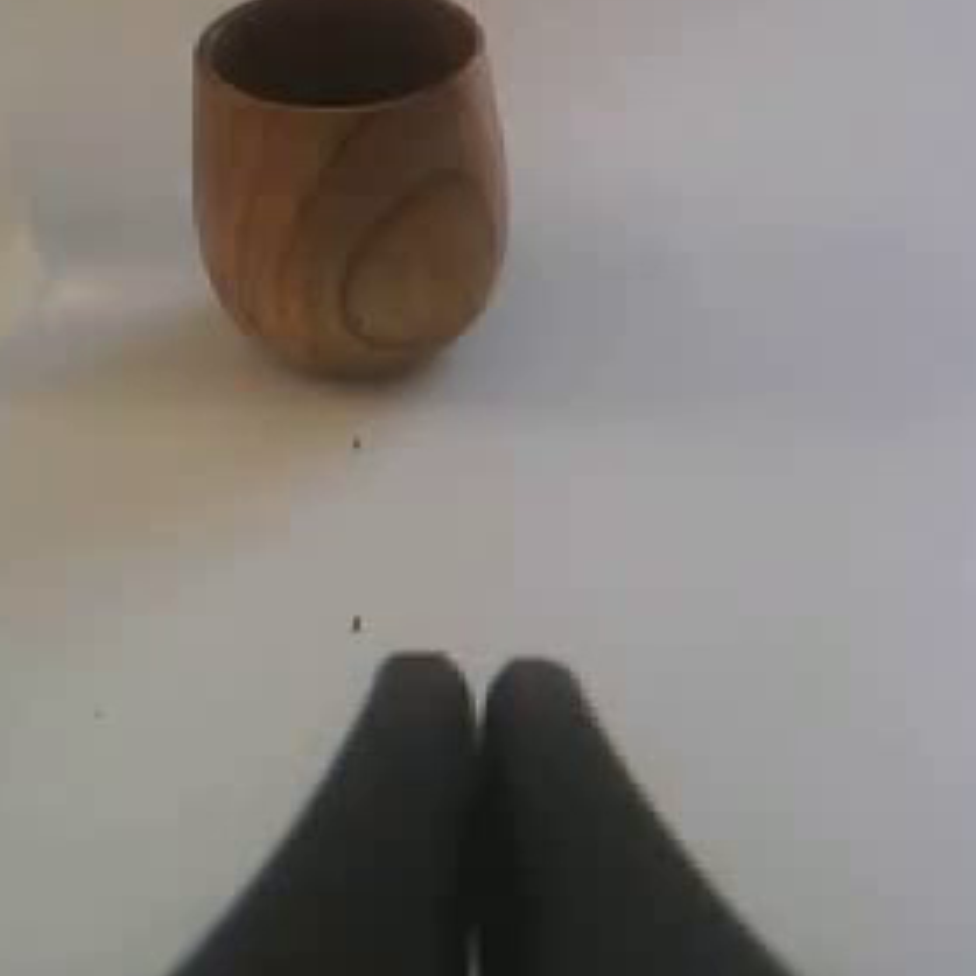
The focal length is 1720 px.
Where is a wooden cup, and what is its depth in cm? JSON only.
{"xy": [323, 54], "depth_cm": 45.6}
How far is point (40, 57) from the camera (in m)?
0.62
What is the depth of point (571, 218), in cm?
52.7
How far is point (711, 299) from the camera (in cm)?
49.0
